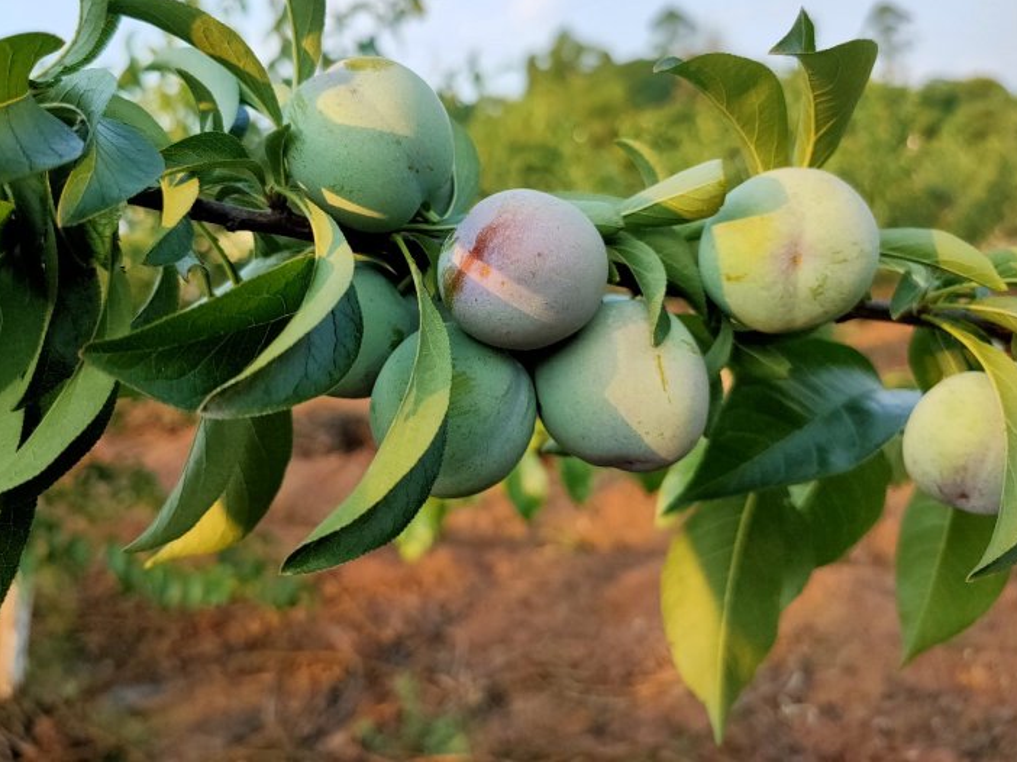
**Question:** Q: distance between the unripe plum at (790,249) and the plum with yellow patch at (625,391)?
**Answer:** approx. 6.4 centimetres

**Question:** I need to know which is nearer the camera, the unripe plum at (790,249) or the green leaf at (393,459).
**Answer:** the green leaf

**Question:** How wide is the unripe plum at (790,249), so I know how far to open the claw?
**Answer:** approx. 4.5 centimetres

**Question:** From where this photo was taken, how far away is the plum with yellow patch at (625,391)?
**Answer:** approx. 36.2 centimetres

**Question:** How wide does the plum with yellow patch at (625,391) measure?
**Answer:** approx. 4.5 centimetres

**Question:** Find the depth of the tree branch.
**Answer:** approx. 39.5 centimetres

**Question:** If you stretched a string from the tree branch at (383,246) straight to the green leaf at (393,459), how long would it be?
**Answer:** approx. 9.5 centimetres

